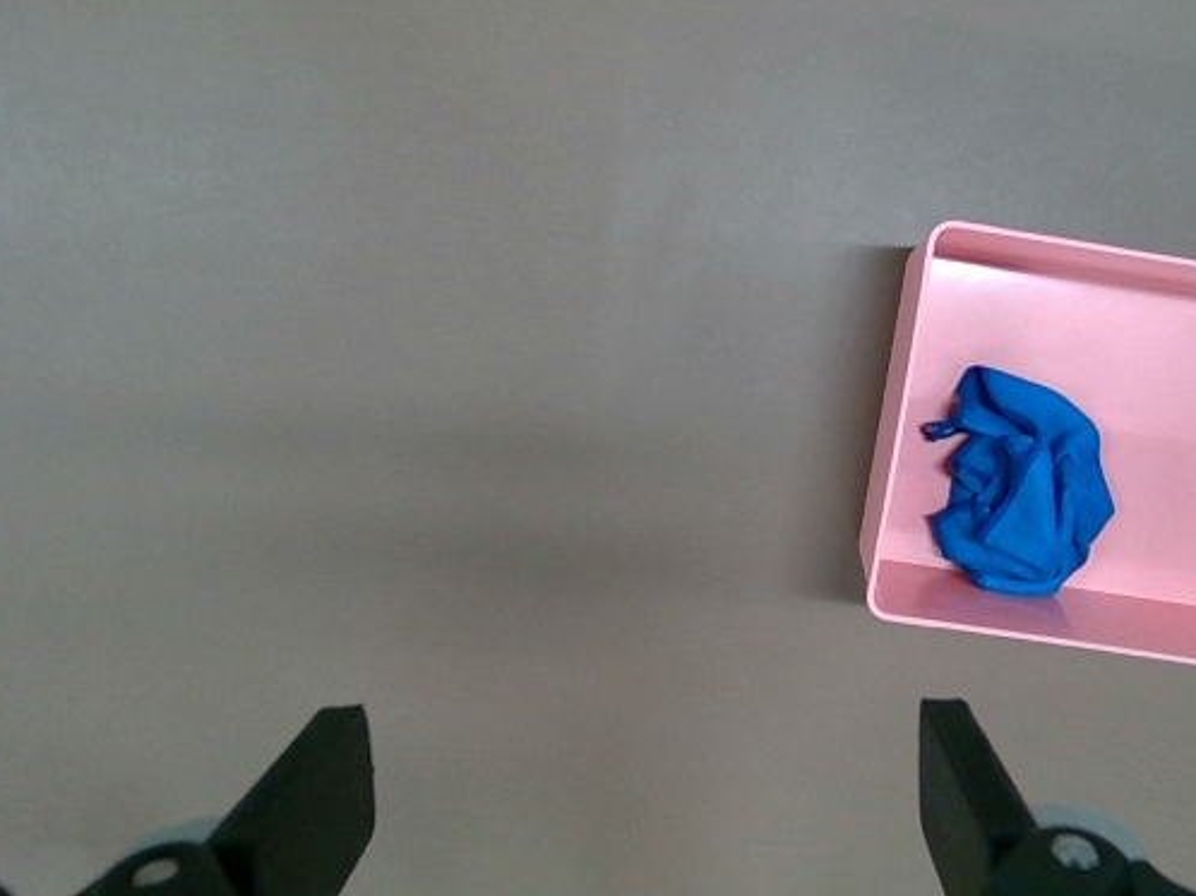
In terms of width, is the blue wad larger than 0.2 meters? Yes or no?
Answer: no
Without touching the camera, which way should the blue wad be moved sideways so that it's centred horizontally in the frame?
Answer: left
